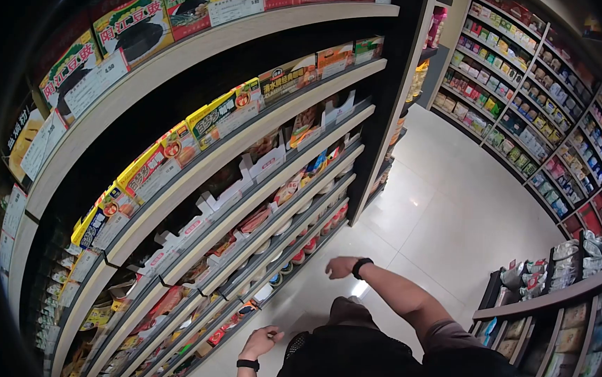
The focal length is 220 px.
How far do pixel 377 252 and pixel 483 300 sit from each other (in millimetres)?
1133

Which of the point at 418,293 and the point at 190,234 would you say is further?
the point at 190,234

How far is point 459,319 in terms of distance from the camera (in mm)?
1147

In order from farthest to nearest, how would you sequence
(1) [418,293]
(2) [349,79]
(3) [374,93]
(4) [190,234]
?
1. (3) [374,93]
2. (2) [349,79]
3. (4) [190,234]
4. (1) [418,293]

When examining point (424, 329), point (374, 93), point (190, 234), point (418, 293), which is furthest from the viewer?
point (374, 93)

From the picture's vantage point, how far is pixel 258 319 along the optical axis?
123.4 centimetres

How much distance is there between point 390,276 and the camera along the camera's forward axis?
46.2cm

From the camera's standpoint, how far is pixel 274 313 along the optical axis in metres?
1.308

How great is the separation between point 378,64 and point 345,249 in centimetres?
125.2

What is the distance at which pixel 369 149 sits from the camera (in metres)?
0.950

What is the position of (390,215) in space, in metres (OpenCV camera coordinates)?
(0.739, 0.223, 1.690)

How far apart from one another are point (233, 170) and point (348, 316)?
0.518 metres

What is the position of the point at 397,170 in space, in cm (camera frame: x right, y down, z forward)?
(98.8, -19.7, 207.7)

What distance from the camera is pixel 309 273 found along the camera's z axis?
144.8 centimetres

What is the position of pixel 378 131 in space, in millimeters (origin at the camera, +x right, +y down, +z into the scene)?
(315, -240, 837)

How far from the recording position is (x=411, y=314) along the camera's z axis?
36.5 centimetres

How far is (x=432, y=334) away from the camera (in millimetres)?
241

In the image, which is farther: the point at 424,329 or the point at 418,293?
the point at 418,293

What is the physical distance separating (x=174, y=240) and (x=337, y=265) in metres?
0.461

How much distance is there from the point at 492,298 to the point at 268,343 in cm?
183.0

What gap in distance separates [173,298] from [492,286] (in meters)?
2.189

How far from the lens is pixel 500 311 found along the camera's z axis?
88.5 centimetres

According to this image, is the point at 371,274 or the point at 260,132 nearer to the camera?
the point at 260,132
